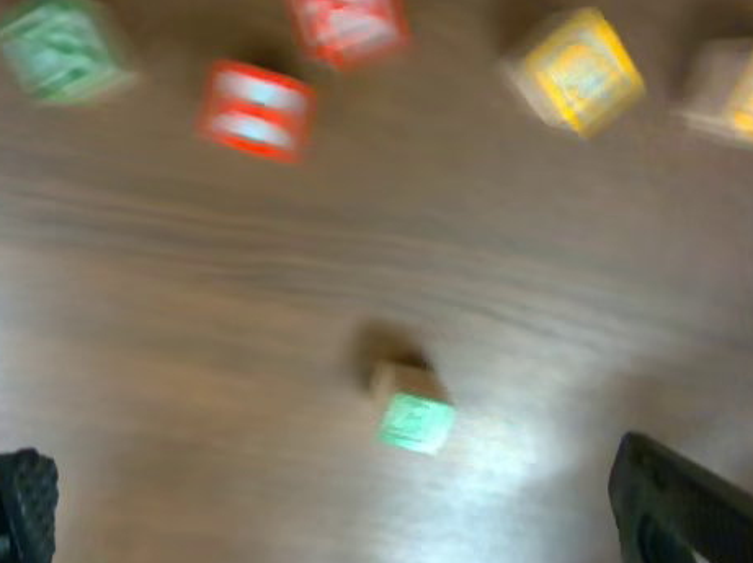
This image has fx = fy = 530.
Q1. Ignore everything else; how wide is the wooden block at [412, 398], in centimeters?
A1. I'd put it at 3.8 centimeters.

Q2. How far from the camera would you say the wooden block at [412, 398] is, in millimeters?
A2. Looks like 260 millimeters.

